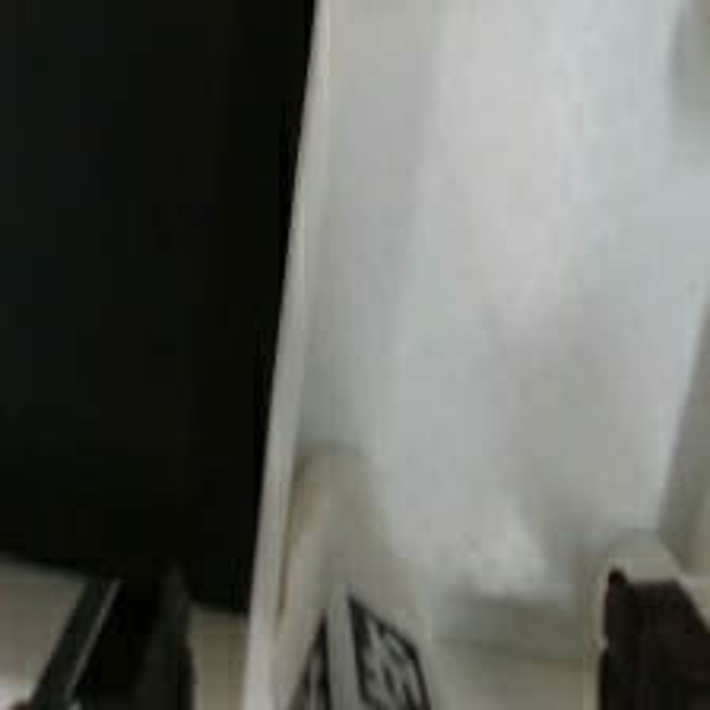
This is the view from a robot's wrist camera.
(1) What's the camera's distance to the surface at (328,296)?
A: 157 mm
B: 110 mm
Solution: A: 157 mm
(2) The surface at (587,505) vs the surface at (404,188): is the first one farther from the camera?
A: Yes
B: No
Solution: A: Yes
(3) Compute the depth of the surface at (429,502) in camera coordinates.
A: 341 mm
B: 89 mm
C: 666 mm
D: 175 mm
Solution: D: 175 mm
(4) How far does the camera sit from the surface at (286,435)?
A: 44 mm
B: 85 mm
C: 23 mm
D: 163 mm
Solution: D: 163 mm
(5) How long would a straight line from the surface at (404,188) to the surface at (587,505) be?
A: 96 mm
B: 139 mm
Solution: A: 96 mm
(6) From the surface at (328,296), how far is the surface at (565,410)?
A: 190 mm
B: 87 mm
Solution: B: 87 mm
